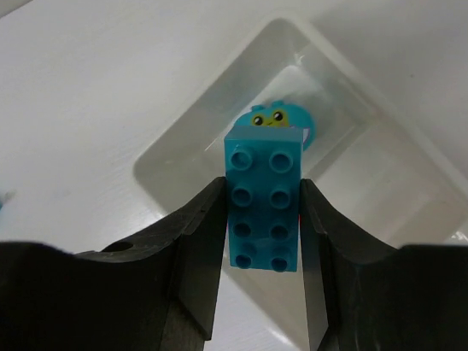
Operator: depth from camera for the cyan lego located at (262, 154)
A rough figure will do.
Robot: ~0.13 metres
